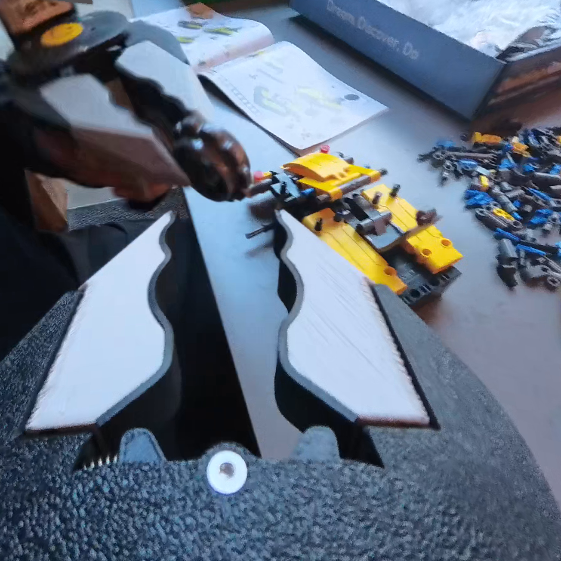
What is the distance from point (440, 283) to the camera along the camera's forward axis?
0.744 ft

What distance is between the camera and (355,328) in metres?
0.09

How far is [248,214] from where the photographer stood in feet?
0.90

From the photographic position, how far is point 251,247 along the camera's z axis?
257 millimetres

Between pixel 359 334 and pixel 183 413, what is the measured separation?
16.6 cm

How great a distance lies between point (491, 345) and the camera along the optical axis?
0.24m

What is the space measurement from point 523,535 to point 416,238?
0.641ft

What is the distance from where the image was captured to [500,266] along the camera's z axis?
265mm

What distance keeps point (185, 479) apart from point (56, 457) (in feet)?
0.07

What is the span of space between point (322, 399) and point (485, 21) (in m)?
0.50

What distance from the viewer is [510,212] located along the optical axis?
0.964ft

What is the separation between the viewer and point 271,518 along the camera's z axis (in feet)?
0.17

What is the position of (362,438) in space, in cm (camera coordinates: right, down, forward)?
(1.4, 2.8, 6.8)

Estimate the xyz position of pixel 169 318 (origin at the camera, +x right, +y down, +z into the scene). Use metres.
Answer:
(-0.090, 0.029, 0.271)

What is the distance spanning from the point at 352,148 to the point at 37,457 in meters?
0.33

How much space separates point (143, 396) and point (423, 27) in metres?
0.42

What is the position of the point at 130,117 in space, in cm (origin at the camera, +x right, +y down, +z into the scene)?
(-6.5, -7.2, 13.7)

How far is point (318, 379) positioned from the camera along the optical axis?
74mm
